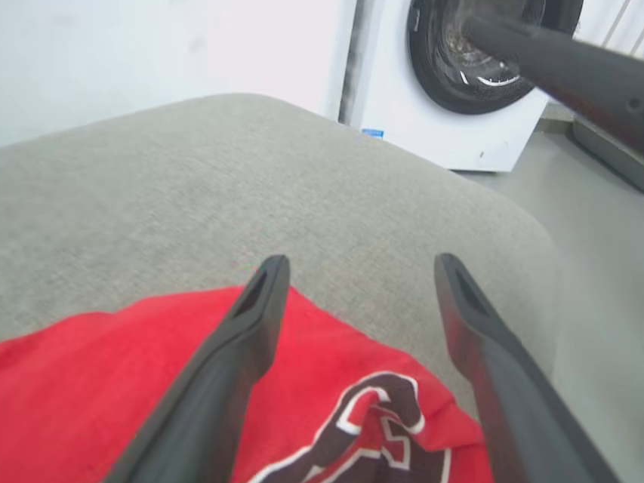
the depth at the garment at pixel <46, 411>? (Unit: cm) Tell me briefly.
Somewhere near 15.7 cm.
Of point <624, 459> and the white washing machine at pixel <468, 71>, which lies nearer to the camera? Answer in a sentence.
That would be point <624, 459>.
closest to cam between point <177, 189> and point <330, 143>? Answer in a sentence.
Pretty sure it's point <177, 189>.
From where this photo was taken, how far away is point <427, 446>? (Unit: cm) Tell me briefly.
Around 13.9 cm.
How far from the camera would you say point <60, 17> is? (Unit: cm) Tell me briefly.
Depth: 49.2 cm.
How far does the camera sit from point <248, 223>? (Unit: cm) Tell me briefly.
30.1 cm, roughly.
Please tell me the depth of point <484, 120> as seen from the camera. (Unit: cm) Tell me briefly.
Roughly 110.9 cm.
